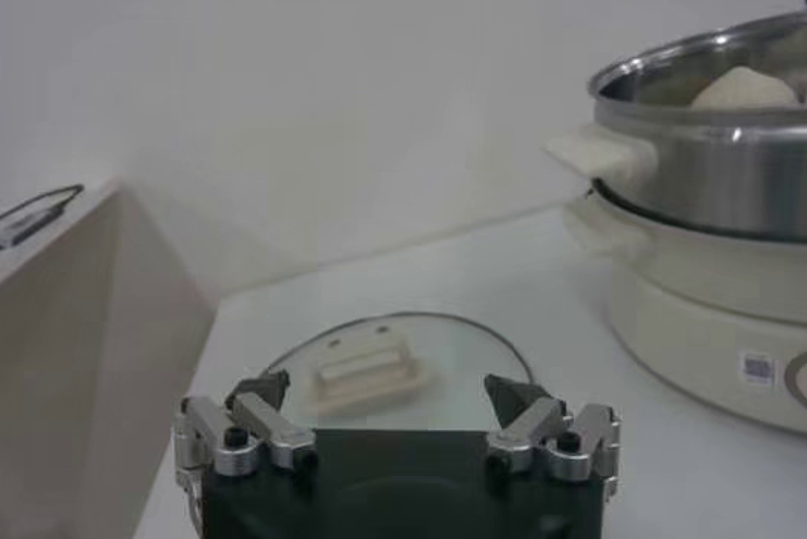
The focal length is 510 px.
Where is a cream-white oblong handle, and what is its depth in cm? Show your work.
Pixel: (597, 151)
Opposite edges: (545, 147), (655, 156)
Size in the image = sqrt((655 - 545)**2 + (156 - 147)**2) = 110 px
Actual size ~ 7.7 cm
Distance from the camera = focal length * actual size / size in the image = 510 * 7.7 / 110 = 35.7 cm
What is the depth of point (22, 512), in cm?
91.3
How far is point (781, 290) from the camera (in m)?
0.29
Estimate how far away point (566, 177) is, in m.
0.70
